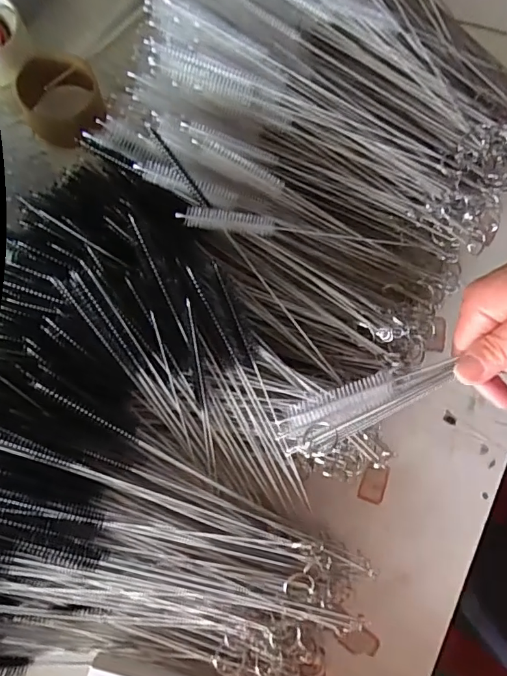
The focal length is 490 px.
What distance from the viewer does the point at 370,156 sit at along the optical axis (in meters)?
0.450

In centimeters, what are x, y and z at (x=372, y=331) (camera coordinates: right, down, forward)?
(10.3, -0.5, 42.4)

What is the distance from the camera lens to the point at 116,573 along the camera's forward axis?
1.196ft

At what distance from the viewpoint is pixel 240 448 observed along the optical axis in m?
0.402

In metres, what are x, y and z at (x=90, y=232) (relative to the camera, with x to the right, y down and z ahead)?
(-0.128, -0.083, 0.383)

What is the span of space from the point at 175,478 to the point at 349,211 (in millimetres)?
285

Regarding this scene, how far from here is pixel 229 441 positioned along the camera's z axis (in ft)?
1.310

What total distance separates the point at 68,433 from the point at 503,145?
0.462 m

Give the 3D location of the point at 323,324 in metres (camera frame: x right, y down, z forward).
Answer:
(0.062, -0.012, 0.434)

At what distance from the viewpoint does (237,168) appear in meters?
0.403

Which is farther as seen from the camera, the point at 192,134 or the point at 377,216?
the point at 377,216

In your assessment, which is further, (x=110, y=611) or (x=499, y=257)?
(x=499, y=257)

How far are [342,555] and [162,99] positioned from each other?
1.371ft

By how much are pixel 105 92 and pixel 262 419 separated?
1.339ft

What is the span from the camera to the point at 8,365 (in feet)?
1.191

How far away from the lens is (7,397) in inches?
13.95

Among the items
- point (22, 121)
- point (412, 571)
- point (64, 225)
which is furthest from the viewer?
point (22, 121)

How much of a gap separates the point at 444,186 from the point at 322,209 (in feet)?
0.384

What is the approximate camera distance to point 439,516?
0.449 m

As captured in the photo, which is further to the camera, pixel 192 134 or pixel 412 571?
pixel 412 571

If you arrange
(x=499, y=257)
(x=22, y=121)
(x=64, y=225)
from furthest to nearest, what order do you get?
(x=499, y=257)
(x=22, y=121)
(x=64, y=225)

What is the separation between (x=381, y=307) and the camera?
435mm

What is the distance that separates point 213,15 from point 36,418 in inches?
14.17
